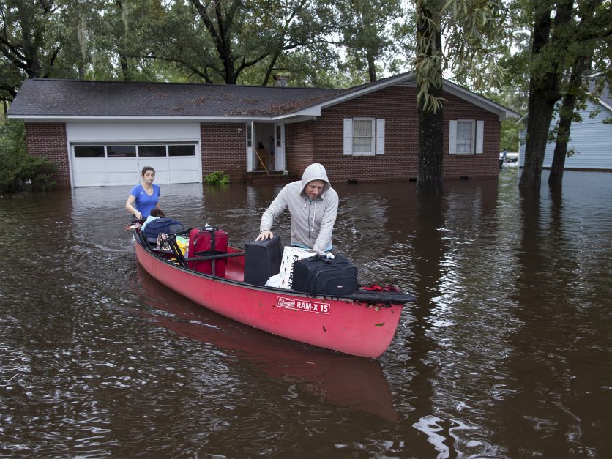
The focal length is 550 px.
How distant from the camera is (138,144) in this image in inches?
898

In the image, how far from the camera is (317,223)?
5742mm

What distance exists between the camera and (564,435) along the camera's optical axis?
3743 millimetres

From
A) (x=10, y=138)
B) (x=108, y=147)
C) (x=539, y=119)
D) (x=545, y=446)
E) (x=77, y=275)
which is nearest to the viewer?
(x=545, y=446)

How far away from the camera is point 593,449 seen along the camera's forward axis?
358cm

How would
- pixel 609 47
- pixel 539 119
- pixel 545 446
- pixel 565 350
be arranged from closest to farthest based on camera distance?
pixel 545 446 → pixel 565 350 → pixel 609 47 → pixel 539 119

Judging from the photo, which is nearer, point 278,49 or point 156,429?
point 156,429

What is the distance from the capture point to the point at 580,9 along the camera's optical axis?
48.6 ft

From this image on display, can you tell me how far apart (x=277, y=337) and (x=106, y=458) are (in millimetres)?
2384

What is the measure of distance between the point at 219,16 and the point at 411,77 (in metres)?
12.9

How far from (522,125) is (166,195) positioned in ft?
95.7

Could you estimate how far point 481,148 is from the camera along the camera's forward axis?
85.0 feet

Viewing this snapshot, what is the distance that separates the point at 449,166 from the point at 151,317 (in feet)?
70.2

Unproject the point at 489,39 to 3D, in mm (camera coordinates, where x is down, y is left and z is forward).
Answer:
(-3707, -3583, 10747)

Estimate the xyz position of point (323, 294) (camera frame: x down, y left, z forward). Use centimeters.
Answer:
(58, -16, 484)

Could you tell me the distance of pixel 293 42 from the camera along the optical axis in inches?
1264

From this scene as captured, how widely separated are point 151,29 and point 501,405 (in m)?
28.8

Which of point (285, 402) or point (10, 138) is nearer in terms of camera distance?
point (285, 402)

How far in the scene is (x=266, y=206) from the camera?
621 inches

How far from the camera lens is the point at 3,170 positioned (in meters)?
19.9

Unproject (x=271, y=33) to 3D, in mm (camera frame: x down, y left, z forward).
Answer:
(-10923, 1940, 30357)

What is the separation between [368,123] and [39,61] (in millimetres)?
19586
